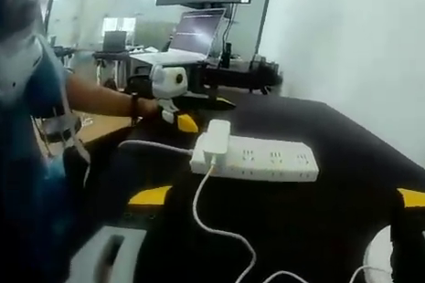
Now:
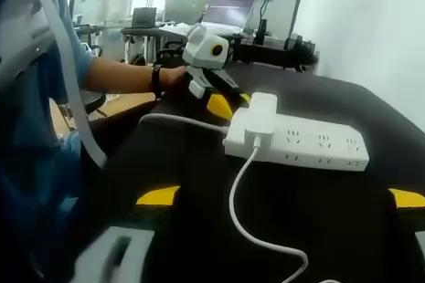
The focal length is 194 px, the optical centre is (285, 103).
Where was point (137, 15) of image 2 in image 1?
[108, 39]
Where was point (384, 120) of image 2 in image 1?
[341, 133]
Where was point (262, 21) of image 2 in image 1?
[227, 45]
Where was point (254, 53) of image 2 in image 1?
[220, 76]
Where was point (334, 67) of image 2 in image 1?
[298, 85]
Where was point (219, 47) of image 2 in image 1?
[181, 76]
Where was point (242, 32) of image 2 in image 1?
[207, 58]
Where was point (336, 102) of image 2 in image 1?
[295, 121]
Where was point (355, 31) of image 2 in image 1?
[315, 50]
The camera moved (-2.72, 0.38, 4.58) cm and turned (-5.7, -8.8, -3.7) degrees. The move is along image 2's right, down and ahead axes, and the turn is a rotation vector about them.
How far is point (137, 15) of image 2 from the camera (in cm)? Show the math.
Match in image 1: (108, 39)
Lens distortion: too large to triangulate
Estimated depth: about 191.4 cm
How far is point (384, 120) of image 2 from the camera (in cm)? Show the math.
Match in image 1: (341, 133)
Lens distortion: too large to triangulate
Estimated depth: about 49.7 cm
